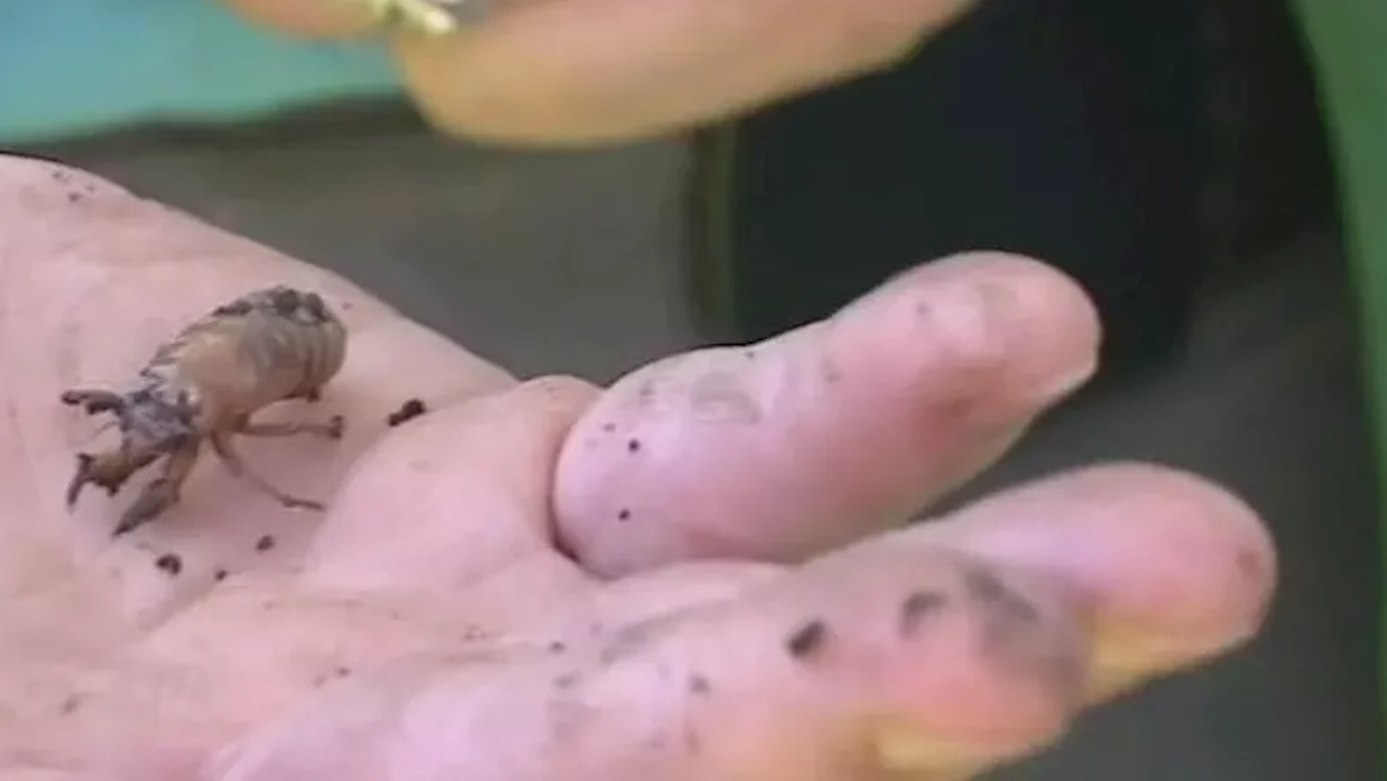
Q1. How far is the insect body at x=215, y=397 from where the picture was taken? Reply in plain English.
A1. The depth of the insect body at x=215, y=397 is 32.5cm.

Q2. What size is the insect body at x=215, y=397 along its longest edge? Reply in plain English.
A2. From one end to the other, the insect body at x=215, y=397 is roughly 2.8cm.

